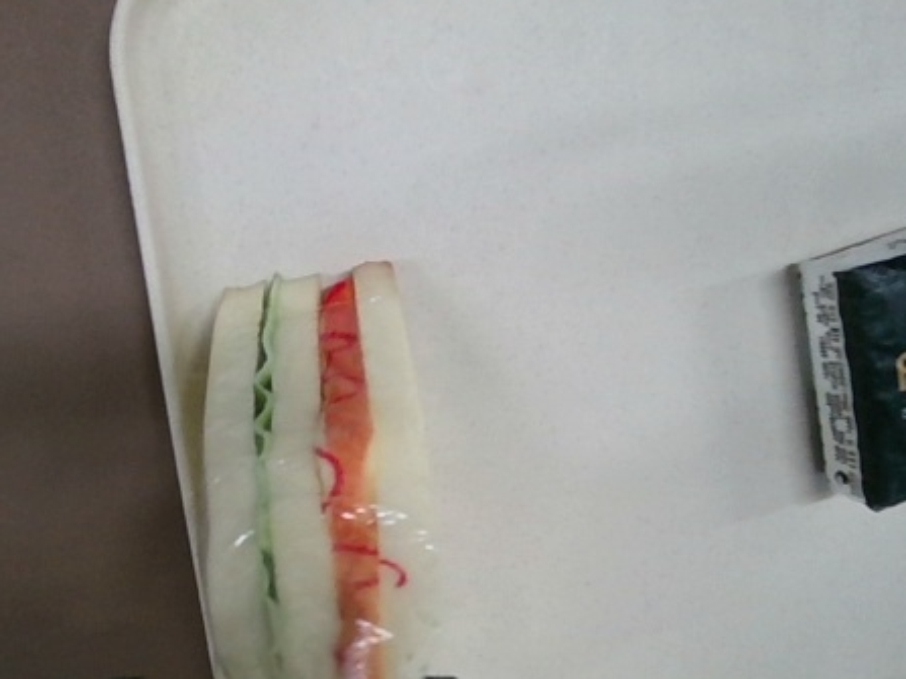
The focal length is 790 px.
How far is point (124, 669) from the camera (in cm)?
23.6
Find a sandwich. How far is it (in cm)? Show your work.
Pixel: (315, 556)
Edge pixels: (204, 582), (434, 567)
Span in pixels = √((434 - 204)² + (582 - 567)²) = 230 px
Real span ≈ 4.4 cm
Distance = focal length × real span / span in pixels = 790 × 4.4 / 230 = 15.1 cm
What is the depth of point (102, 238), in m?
0.211
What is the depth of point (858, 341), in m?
0.206
